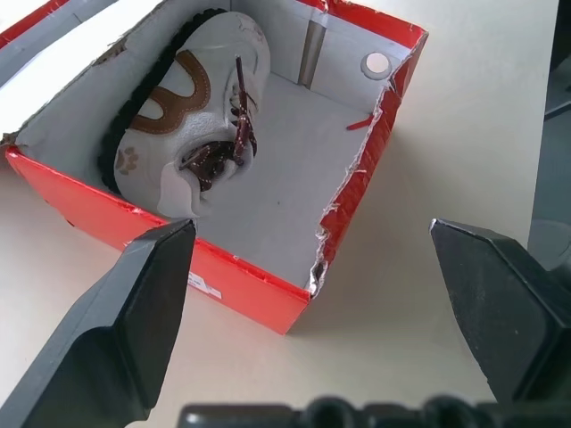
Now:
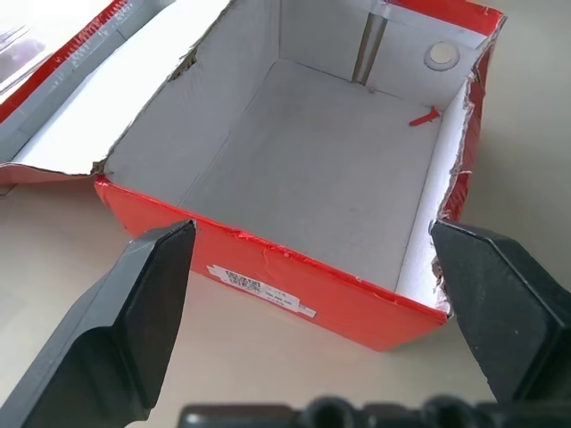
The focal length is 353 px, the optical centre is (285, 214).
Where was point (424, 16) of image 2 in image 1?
[358, 27]
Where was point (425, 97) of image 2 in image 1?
[363, 103]
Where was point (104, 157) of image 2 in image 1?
[17, 130]
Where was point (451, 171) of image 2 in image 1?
[349, 169]
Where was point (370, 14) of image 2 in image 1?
[311, 22]
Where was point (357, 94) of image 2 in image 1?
[301, 96]
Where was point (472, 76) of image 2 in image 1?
[388, 85]
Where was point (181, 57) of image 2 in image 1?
[110, 44]
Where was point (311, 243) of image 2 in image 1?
[236, 232]
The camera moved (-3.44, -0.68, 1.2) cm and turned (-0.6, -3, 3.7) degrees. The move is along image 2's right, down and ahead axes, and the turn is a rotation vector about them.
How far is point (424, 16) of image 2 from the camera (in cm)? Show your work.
Same point in image 1: (358, 27)
Lens distortion: small
With the camera's turn undone = (358, 27) rotated by (0.6, 3, -3.7) degrees = (365, 15)
Shift in x = 365 - 424 = -59 px
Pixels from centre = 365 - 285 = 80 px
Depth = (focal length · move right - pixels from centre · move ahead) / shift = (353 · (-3.44) - 80 · 1.2) / (-59) = (-1214.32 - 96) / (-59) = -1310.32 / (-59) = 22.2 cm
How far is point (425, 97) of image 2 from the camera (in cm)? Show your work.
Same point in image 1: (363, 103)
Lens distortion: small
With the camera's turn undone = (363, 103) rotated by (0.6, 3, -3.7) degrees = (375, 92)
Shift in x = 375 - 425 = -50 px
Pixels from centre = 375 - 285 = 90 px
Depth = (focal length · move right - pixels from centre · move ahead) / shift = (353 · (-3.44) - 90 · 1.2) / (-50) = (-1214.32 - 108) / (-50) = -1322.32 / (-50) = 26.4 cm
